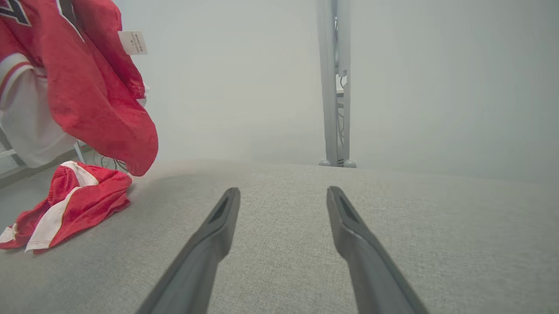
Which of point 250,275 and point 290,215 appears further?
point 290,215

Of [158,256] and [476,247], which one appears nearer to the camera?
[476,247]

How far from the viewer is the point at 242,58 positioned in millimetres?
654

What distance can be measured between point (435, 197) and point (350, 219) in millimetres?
255

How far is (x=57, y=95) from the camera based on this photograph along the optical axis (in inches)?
8.25

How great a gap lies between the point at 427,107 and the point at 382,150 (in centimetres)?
15.3

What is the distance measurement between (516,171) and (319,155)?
48.5cm

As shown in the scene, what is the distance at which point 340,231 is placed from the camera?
0.083 m

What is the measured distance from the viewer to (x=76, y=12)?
22.2 cm

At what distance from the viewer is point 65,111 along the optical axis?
8.51 inches

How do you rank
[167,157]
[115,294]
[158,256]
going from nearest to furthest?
[115,294] → [158,256] → [167,157]

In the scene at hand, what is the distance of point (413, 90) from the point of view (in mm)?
510

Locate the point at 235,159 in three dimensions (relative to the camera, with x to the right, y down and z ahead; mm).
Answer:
(-177, -59, 875)

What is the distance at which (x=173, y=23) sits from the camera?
2.285ft

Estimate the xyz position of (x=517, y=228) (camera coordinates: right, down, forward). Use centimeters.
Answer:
(24.4, 5.6, 20.8)

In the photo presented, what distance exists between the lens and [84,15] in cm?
22.4

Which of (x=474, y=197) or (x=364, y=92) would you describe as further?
(x=364, y=92)

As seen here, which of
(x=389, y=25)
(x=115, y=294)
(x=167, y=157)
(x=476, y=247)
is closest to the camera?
(x=476, y=247)

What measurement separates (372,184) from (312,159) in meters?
0.402

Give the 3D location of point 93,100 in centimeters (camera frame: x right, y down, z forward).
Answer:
(-20.2, -8.1, 22.8)

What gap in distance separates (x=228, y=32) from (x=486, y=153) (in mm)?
757

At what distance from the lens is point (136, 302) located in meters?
0.205
